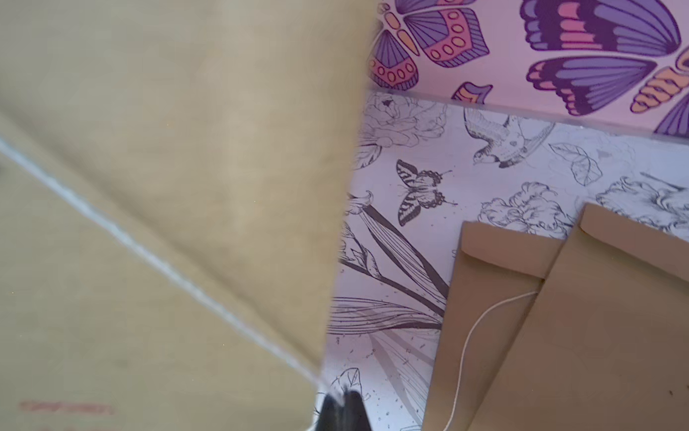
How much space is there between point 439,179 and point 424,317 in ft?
0.531

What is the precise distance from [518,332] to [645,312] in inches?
3.97

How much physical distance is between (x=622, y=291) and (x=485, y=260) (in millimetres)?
110

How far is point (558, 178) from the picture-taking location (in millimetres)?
373

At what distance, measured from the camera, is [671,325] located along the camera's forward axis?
0.268m

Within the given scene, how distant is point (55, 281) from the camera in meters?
0.063

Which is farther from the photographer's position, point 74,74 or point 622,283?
point 622,283

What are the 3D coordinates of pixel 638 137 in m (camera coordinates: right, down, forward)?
(0.332, -0.081, 0.383)

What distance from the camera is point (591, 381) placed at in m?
0.256

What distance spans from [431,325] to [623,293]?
163mm

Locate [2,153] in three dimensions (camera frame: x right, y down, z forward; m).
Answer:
(-0.051, -0.009, 0.050)

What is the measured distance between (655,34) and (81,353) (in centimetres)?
50.8

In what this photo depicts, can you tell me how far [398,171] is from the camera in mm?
422

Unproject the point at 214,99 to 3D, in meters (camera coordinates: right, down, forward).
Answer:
(-0.019, -0.016, 0.049)

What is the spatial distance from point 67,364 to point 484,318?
297mm

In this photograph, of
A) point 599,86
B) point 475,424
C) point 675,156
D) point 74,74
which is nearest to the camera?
point 74,74

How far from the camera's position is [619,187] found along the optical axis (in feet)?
1.159

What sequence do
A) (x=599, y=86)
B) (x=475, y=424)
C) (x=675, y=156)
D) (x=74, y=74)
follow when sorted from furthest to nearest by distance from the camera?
(x=599, y=86), (x=675, y=156), (x=475, y=424), (x=74, y=74)

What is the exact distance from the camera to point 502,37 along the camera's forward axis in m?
0.420

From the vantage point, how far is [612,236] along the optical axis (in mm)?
314

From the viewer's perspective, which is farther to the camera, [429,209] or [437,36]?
[437,36]

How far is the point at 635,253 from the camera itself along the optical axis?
0.303 meters

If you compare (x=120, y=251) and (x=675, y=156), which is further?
(x=675, y=156)
